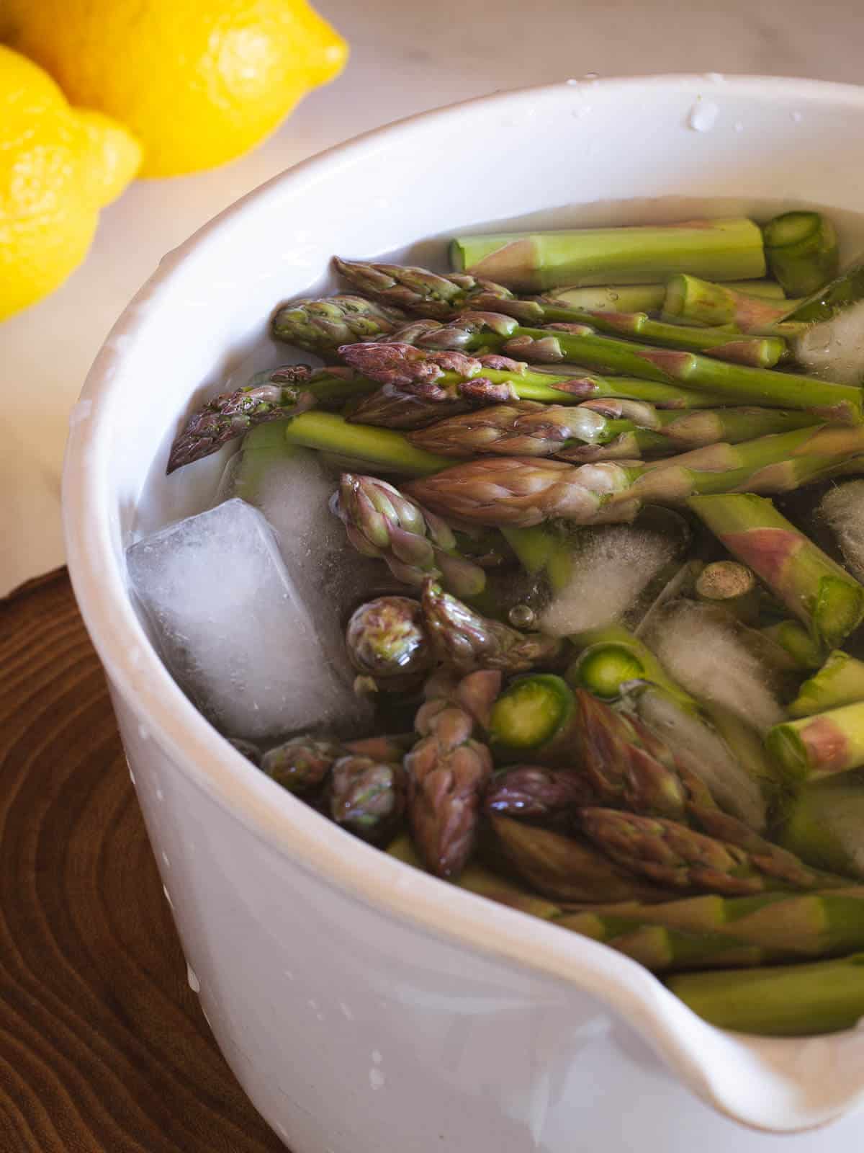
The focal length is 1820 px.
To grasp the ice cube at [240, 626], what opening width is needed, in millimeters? 25
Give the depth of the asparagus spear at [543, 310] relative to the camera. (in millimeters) 351
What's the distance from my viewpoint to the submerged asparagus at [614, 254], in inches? 14.1
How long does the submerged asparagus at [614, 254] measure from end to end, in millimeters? 62
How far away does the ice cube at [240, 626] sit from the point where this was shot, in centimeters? 30.0
